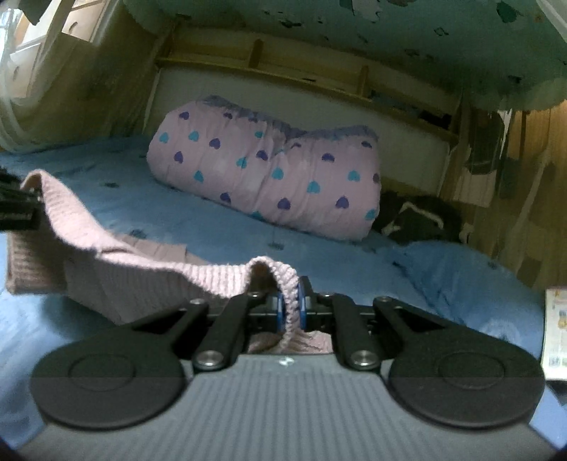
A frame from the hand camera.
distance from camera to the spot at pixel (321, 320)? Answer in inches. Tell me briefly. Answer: 3.6 inches.
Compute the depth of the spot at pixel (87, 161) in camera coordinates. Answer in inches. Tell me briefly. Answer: Approximately 35.0 inches.
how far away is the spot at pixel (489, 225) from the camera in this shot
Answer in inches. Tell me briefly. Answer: Roughly 35.0 inches from the viewpoint.
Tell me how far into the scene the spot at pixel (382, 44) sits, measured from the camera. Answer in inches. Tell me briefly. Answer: Looks like 34.3 inches.
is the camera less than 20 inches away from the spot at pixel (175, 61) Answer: nope
